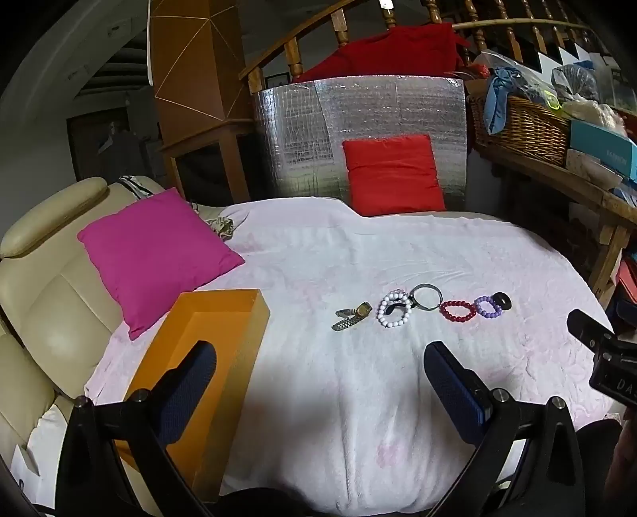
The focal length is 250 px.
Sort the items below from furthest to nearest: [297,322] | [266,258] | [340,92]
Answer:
[340,92] > [266,258] > [297,322]

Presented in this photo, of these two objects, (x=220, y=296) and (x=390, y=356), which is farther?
(x=220, y=296)

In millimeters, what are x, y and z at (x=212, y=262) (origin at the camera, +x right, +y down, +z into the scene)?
(-291, -29, 629)

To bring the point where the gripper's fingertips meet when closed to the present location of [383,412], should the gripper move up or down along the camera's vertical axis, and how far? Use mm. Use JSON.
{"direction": "down", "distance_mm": 152}

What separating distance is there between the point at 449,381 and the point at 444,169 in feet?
3.973

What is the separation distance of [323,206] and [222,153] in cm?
54.3

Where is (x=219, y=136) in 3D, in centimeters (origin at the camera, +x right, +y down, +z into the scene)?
(-42.7, -59.1, 87.6)

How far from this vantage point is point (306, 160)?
3.654 feet

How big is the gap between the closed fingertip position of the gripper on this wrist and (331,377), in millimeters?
241

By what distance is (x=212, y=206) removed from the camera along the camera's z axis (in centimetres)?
108.2

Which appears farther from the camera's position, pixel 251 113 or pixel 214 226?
pixel 251 113

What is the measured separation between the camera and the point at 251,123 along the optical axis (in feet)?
3.341

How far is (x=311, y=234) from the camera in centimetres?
73.9

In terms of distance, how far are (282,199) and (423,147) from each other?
26.57 inches

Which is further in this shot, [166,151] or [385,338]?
[166,151]

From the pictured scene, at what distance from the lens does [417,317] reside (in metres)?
0.405

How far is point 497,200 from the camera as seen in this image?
1.026 m

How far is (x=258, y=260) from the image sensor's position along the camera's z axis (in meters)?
0.693

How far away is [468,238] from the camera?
1.999 ft

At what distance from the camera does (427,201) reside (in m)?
0.901

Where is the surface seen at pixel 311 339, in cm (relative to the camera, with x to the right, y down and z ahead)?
(-1.2, 11.3, 40.7)

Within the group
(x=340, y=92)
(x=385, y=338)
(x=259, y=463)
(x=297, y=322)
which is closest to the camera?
(x=259, y=463)

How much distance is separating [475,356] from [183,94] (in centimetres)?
135.3

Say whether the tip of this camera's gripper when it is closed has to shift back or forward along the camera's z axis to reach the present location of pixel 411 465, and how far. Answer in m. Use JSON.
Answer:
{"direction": "forward", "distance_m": 0.082}

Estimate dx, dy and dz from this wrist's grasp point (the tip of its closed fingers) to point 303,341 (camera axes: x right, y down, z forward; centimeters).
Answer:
(-2.5, 8.2, 27.5)

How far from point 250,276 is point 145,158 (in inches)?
183.86

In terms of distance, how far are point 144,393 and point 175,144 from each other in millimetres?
1216
